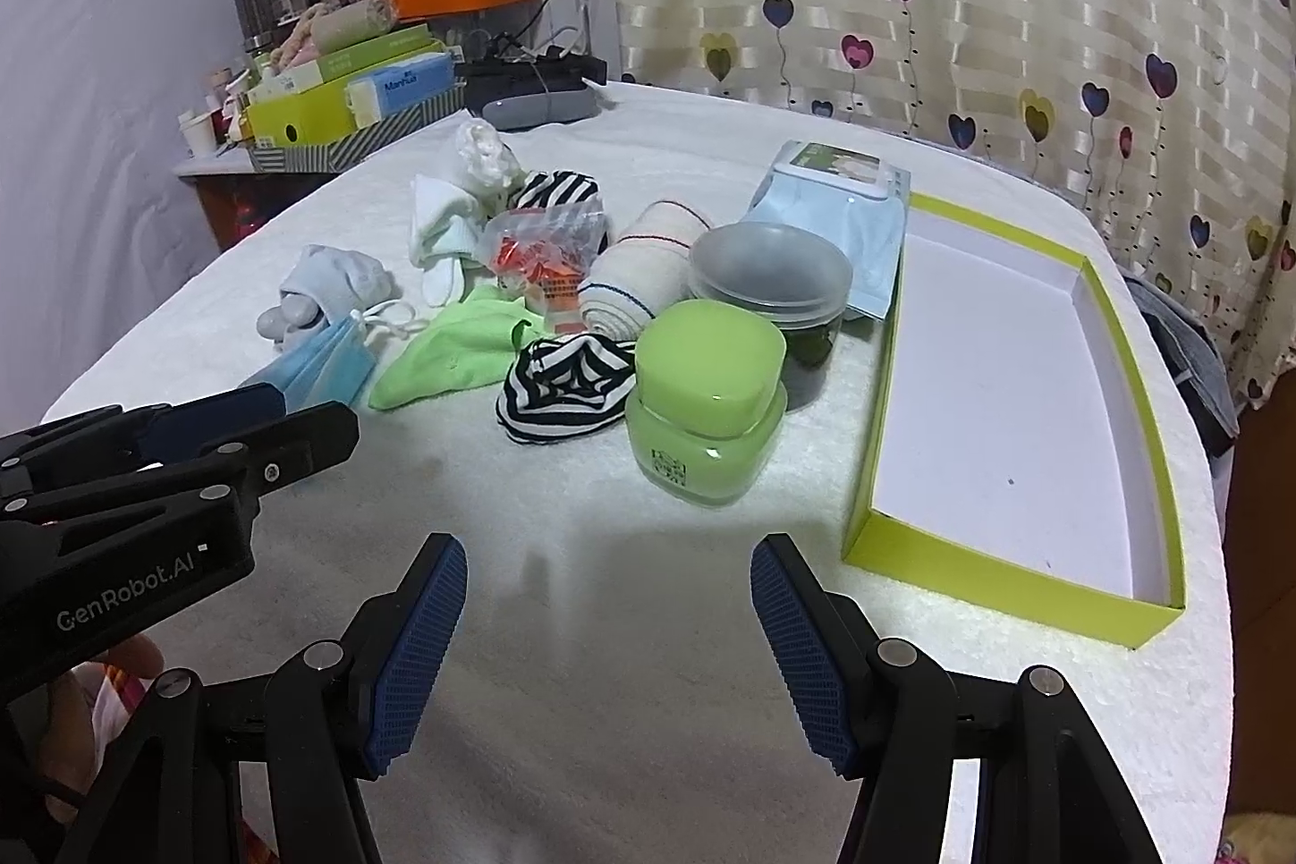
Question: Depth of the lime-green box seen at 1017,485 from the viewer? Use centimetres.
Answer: 19.1 centimetres.

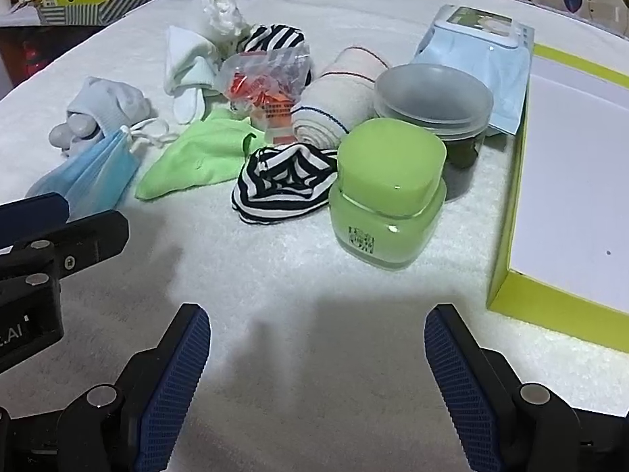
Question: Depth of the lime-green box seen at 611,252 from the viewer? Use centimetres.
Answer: 20.5 centimetres.

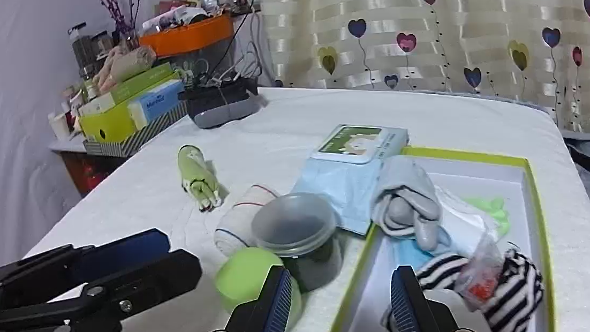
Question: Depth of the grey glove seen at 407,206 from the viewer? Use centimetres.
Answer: 25.3 centimetres.

